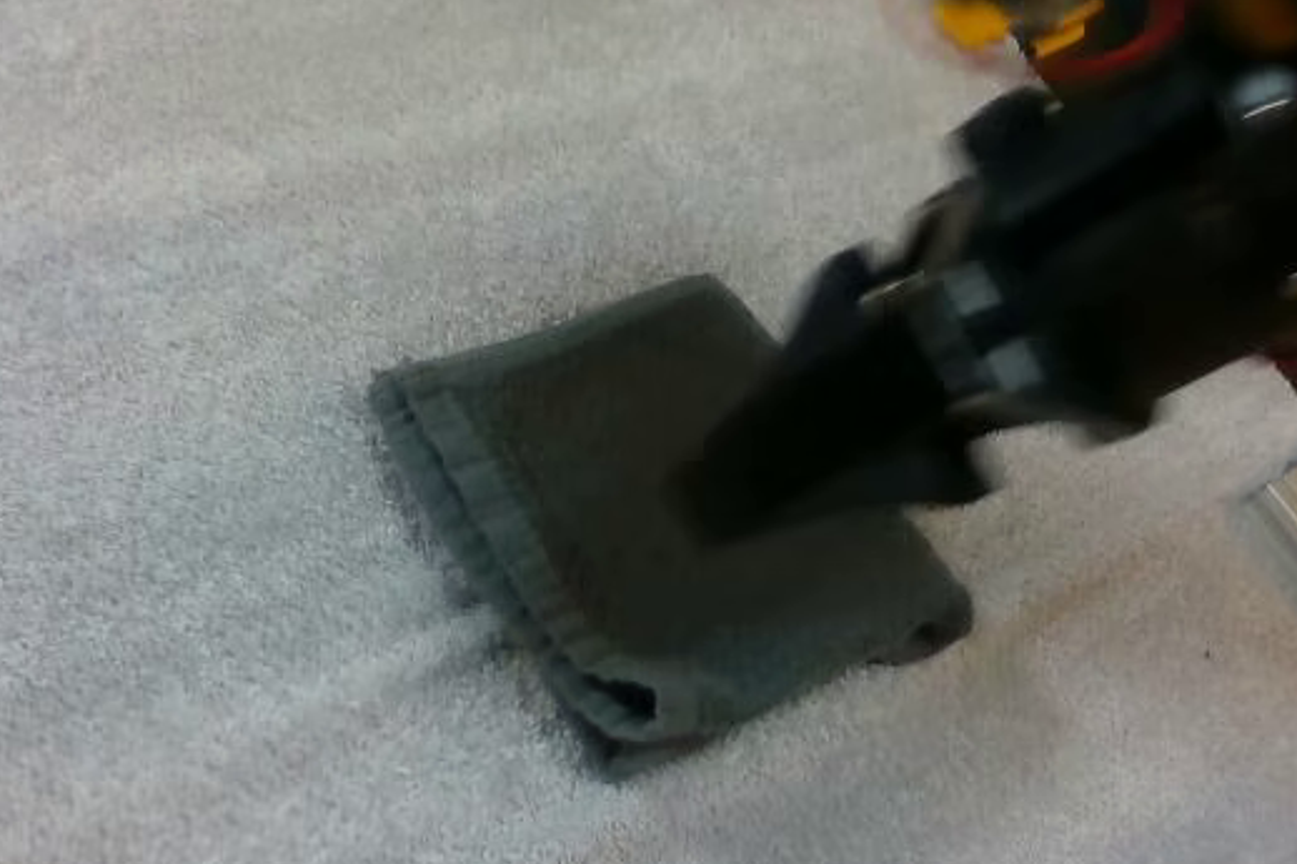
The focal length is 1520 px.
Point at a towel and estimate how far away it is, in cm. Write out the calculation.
Pixel: (539, 444)
Opposite edges: (531, 337), (797, 691)
Size in pixels = √((797 - 531)² + (691 - 337)²) = 443 px
Actual size ≈ 13.5 cm
Depth = focal length · actual size / size in pixels = 1520 · 13.5 / 443 = 46.3 cm
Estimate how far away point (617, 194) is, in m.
0.50
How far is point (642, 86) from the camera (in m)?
0.53
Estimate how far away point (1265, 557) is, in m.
0.59
